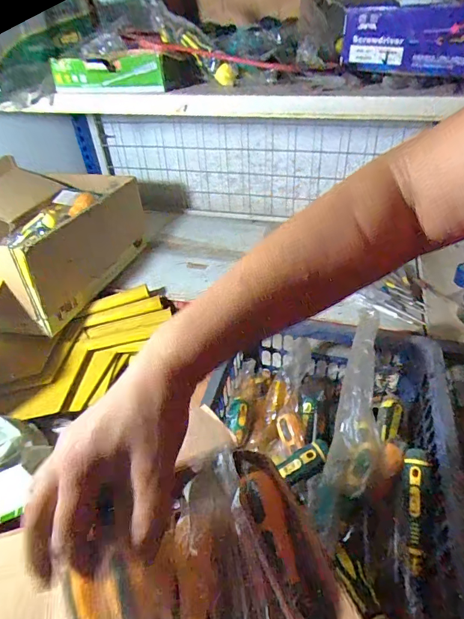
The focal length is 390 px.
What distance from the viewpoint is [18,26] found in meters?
0.567

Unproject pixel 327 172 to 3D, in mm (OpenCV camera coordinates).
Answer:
(245, -353, 1004)

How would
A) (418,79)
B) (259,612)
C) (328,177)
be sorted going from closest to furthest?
1. (259,612)
2. (418,79)
3. (328,177)

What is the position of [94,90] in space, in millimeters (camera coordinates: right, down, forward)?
(-201, -321, 572)

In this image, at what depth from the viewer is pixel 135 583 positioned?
0.225m

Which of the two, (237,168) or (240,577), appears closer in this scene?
(240,577)

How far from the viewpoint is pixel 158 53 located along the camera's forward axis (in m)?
0.582

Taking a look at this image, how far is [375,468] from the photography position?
1.587ft

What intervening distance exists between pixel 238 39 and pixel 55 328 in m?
0.550

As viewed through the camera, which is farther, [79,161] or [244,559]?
[79,161]

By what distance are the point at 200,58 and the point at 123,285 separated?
0.434 metres

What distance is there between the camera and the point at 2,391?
641mm

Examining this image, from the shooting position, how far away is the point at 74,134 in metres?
0.918

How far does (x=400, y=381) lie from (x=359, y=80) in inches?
17.49

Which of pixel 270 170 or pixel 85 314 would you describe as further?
pixel 270 170

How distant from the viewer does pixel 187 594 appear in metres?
0.271

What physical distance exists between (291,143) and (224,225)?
26.4 centimetres

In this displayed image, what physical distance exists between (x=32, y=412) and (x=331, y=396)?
1.597ft

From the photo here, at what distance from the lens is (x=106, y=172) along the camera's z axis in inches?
41.54

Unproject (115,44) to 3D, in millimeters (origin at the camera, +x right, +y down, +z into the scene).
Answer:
(-178, -406, 599)

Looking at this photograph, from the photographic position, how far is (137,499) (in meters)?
0.229

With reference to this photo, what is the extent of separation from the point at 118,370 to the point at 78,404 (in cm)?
9.1

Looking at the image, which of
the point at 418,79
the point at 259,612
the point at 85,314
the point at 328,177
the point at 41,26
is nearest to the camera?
the point at 259,612
